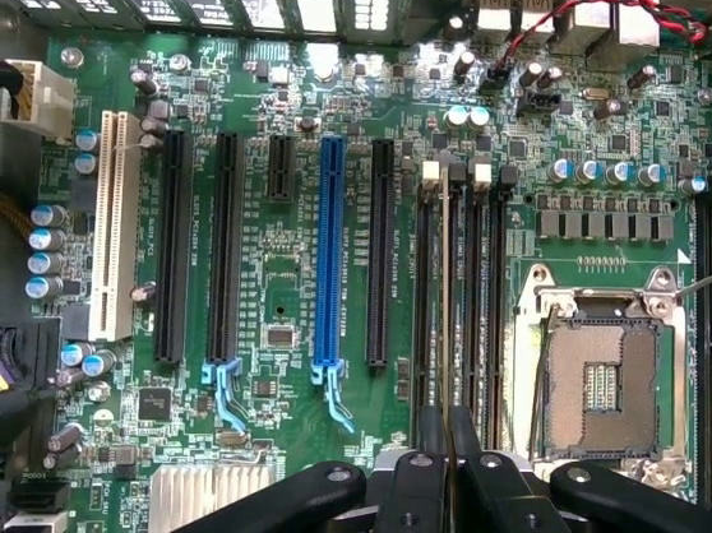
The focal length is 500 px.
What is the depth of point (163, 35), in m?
0.21
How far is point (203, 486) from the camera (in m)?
0.19
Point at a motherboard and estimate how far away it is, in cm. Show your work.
Location: (301, 245)
Edges: (30, 281), (673, 293)
Size in the image = √((673 − 30)² + (293 − 281)²) = 643 px
Physical size ≈ 26.1 cm
Depth = focal length × physical size ÷ size in the image = 500 × 26.1 ÷ 643 = 20.3 cm
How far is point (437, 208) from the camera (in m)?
0.21
